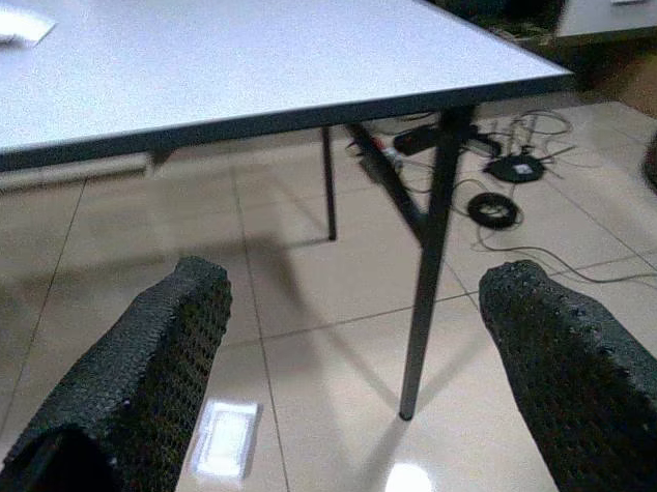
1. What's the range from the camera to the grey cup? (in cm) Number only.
not in the image
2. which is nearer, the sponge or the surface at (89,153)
no sponge in view
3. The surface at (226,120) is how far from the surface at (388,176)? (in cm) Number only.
37.1
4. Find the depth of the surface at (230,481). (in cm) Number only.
80.0
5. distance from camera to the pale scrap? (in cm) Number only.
52.5
